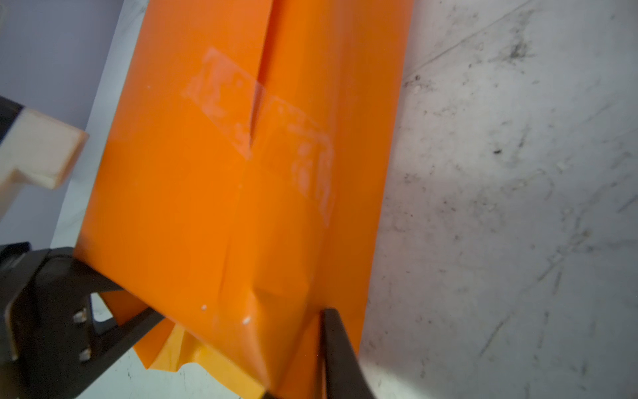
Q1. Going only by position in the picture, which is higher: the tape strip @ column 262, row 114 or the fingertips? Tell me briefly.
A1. The tape strip @ column 262, row 114 is higher in the picture.

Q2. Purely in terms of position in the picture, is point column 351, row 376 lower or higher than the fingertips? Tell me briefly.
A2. In the picture, point column 351, row 376 appears lower than the fingertips.

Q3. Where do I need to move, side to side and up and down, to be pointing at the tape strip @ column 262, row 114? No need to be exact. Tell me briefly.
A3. Needs 0.02 meters left and 0.08 meters up to point at the tape strip @ column 262, row 114.

